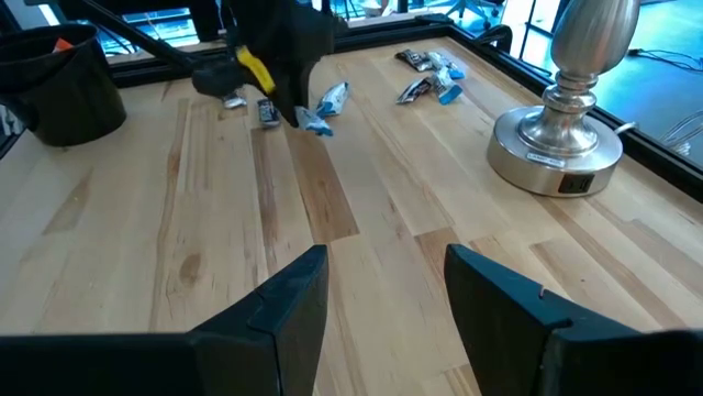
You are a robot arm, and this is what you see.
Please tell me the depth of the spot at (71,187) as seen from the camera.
Maybe 405 mm.
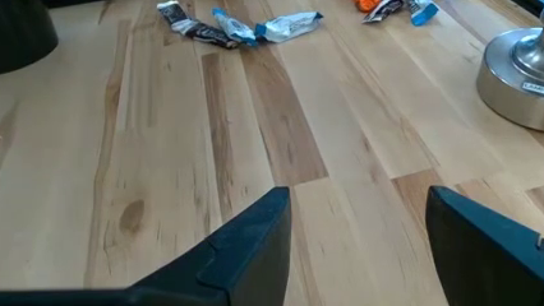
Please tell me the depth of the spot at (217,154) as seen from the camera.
Maybe 367 mm.
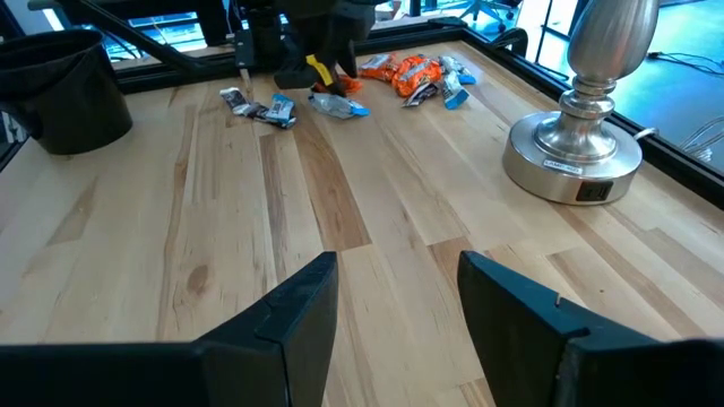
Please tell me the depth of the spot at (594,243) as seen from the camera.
Maybe 318 mm.
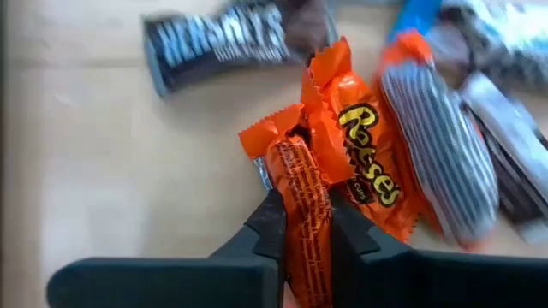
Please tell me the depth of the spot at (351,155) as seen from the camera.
Maybe 88 mm.
